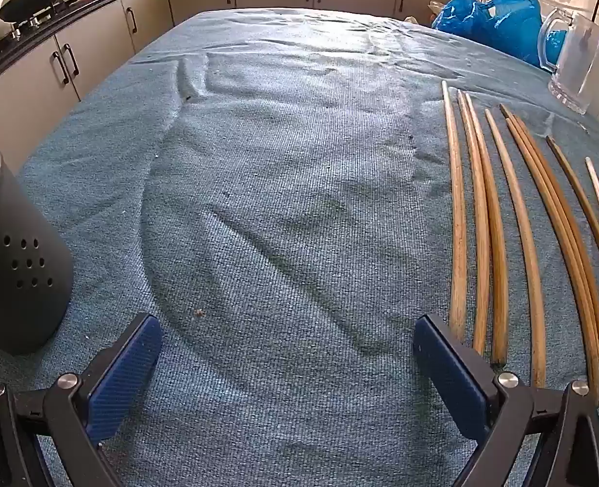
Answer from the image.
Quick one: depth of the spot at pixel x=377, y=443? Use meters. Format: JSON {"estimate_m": 0.088}
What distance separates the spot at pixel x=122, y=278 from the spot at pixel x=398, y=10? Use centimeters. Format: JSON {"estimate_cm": 143.5}
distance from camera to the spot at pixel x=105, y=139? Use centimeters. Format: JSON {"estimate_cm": 17.8}
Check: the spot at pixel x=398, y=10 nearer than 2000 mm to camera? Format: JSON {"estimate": true}
